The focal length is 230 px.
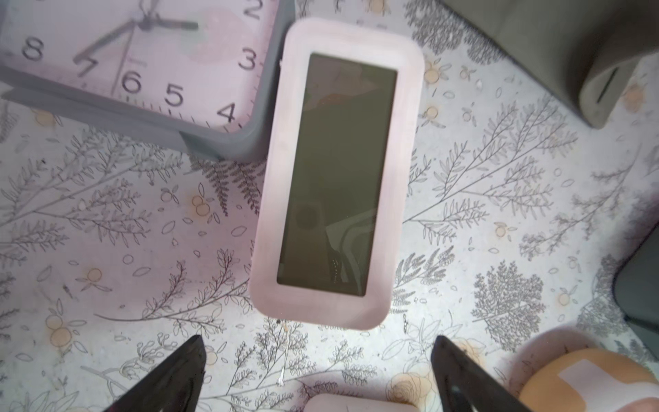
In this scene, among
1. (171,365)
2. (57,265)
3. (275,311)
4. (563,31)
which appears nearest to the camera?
(171,365)

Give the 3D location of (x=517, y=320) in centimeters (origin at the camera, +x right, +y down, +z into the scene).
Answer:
(14.4, 7.4, 16.9)

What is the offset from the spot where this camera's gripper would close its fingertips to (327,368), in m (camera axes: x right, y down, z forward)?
(0.004, 0.049, 0.063)

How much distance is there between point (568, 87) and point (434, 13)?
0.11 meters

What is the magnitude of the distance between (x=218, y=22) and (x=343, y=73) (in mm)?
71

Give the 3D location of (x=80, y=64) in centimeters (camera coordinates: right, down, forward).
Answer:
(-11.8, -6.8, 11.3)

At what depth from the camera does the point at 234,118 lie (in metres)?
0.12

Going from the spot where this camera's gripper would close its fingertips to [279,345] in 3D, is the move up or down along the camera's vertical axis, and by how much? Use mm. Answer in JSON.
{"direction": "down", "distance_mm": 33}

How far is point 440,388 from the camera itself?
0.09 metres

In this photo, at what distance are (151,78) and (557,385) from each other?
296 millimetres

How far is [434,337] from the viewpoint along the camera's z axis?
0.16 metres

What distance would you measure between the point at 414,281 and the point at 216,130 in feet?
0.50

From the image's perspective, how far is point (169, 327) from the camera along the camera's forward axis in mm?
150

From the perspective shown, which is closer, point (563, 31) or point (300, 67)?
point (300, 67)

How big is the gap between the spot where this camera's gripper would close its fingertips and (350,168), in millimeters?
73

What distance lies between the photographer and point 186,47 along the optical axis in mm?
117

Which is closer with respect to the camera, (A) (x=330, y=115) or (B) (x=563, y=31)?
(A) (x=330, y=115)

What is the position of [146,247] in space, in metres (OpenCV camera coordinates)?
(-0.112, 0.021, 0.147)

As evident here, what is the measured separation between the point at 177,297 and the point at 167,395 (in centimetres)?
9.2

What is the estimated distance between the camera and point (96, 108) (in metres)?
0.11

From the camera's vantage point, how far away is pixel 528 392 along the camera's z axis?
0.525 ft

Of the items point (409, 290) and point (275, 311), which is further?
point (409, 290)

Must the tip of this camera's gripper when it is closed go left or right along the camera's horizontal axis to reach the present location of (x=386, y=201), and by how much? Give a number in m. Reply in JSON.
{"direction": "right", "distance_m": 0.031}

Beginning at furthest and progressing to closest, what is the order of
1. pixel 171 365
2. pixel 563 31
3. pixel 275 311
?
pixel 563 31
pixel 275 311
pixel 171 365

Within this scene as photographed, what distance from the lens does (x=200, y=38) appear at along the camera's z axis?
118mm

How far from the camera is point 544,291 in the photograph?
0.17 m

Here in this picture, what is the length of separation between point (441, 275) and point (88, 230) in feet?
0.77
